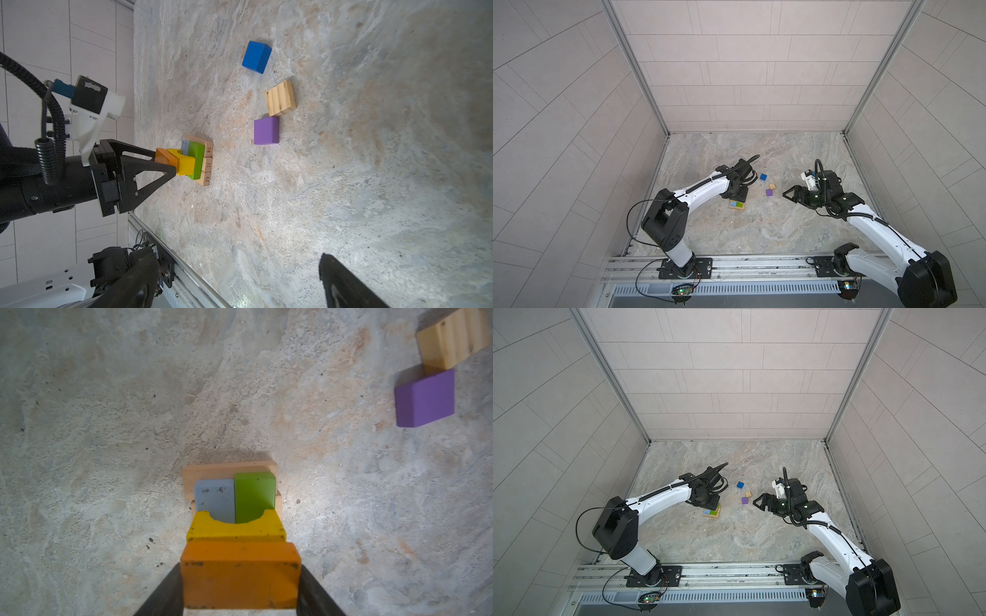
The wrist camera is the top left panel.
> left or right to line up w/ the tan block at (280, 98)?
right
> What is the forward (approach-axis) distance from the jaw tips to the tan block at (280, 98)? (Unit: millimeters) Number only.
150
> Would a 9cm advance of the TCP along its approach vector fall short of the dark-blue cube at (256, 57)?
yes
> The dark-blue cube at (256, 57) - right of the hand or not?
yes
